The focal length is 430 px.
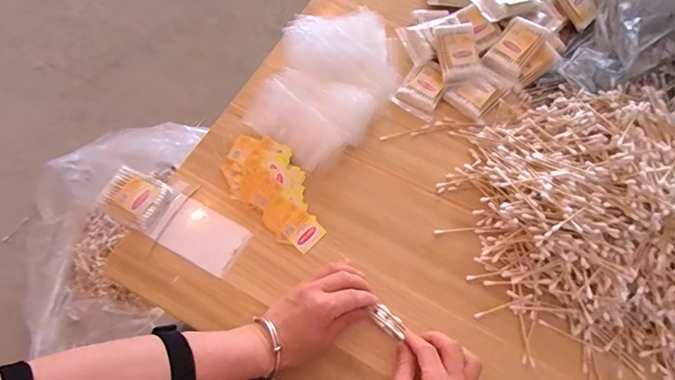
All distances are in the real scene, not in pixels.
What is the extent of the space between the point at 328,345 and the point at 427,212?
18.8 cm

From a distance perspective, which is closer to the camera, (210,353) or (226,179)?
(210,353)

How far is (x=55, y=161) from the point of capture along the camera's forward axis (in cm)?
82.6

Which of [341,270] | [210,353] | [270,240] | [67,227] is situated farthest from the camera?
[67,227]

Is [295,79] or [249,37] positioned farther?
[249,37]

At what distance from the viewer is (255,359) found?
37.6 centimetres

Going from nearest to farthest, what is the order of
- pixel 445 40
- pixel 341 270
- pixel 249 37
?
pixel 341 270
pixel 445 40
pixel 249 37

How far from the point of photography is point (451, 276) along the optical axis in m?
0.475

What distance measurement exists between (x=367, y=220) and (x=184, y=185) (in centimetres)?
22.3

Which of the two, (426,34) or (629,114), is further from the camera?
(426,34)

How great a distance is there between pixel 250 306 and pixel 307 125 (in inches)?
8.70

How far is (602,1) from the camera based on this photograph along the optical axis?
1.971 feet

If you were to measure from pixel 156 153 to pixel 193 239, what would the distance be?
435 millimetres

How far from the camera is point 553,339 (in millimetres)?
449

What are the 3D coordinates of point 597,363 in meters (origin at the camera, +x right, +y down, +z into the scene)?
(0.267, 0.179, 0.437)

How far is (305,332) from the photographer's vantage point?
0.401 m

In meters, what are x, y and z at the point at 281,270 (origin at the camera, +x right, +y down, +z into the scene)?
(-0.063, 0.091, 0.478)

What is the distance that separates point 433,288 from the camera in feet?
1.551

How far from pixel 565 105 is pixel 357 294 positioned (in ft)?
1.140

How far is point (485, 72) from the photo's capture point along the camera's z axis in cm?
55.9

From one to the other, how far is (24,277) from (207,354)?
86.3 centimetres

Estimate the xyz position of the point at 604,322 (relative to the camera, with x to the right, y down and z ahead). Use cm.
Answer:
(27.9, 13.8, 44.4)

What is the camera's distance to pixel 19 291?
97.8 centimetres
